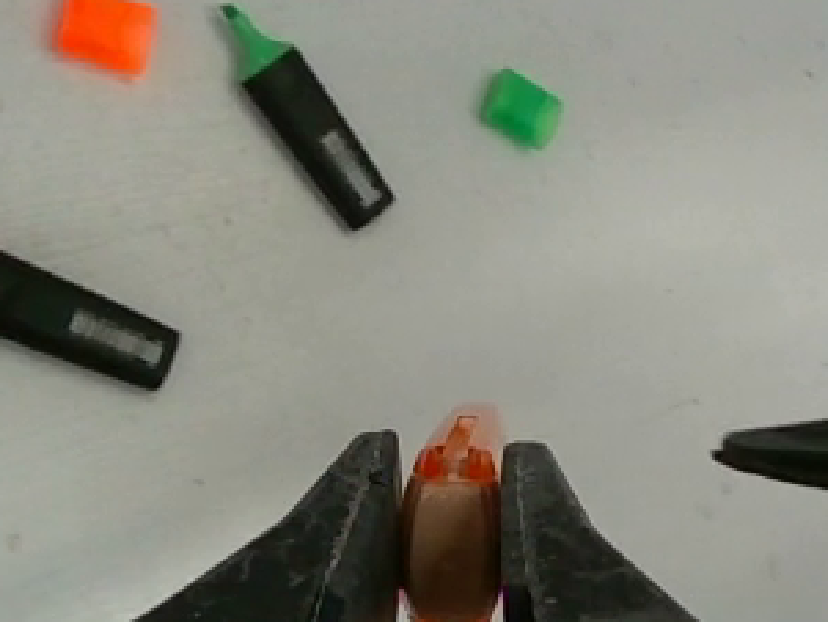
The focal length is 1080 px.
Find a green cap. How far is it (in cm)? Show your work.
Location: (524, 111)
Opposite edges: (489, 89), (554, 130)
Size in the image = √((554 − 489)² + (130 − 89)²) = 77 px
Actual size ≈ 3.4 cm
Depth = focal length × actual size / size in the image = 1080 × 3.4 / 77 = 47.7 cm
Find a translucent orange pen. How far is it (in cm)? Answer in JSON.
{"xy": [449, 496], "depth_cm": 13.5}
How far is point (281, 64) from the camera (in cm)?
41.5
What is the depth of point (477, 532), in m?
0.134
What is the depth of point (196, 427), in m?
0.405
